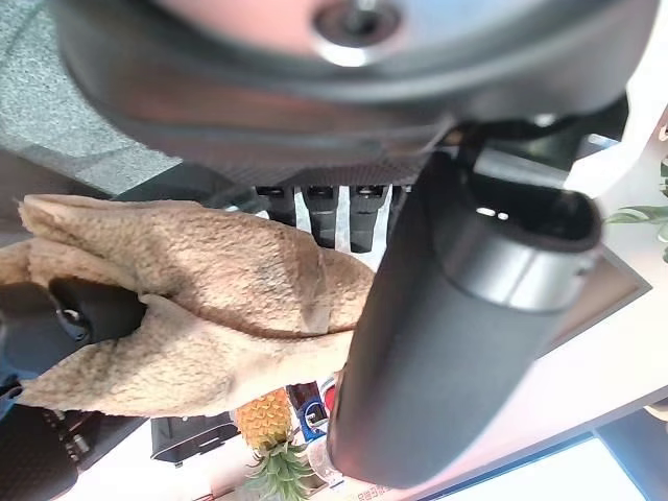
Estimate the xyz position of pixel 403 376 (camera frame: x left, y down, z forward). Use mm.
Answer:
(-11, 23, 64)

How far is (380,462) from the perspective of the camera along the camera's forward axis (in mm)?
80

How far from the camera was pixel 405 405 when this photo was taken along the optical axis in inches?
2.64

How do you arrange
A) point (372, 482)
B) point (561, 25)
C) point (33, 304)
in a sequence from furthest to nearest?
point (33, 304) > point (372, 482) > point (561, 25)

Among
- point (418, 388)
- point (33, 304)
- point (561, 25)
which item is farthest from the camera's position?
point (33, 304)

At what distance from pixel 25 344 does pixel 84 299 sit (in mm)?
22

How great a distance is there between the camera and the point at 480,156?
0.178ft

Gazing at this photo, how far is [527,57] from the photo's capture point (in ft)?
0.151

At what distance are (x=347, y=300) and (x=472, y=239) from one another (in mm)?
100

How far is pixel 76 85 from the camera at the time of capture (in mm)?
56

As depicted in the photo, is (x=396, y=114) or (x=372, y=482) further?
(x=372, y=482)

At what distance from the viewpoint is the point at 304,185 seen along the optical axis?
0.098 metres

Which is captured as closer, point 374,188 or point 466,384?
point 466,384

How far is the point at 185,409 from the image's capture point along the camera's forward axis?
130 mm

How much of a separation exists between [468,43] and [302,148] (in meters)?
0.035

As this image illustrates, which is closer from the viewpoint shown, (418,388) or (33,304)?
(418,388)

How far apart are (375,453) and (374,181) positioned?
0.233 feet

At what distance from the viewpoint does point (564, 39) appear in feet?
0.143

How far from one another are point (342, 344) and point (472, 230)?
106mm

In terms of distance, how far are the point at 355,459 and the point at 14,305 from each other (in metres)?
0.122

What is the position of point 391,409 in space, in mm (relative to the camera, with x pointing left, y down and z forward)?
(-9, 32, 69)

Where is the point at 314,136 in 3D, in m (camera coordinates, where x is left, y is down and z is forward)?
(0.007, -0.025, 0.062)

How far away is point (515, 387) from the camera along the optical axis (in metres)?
0.062
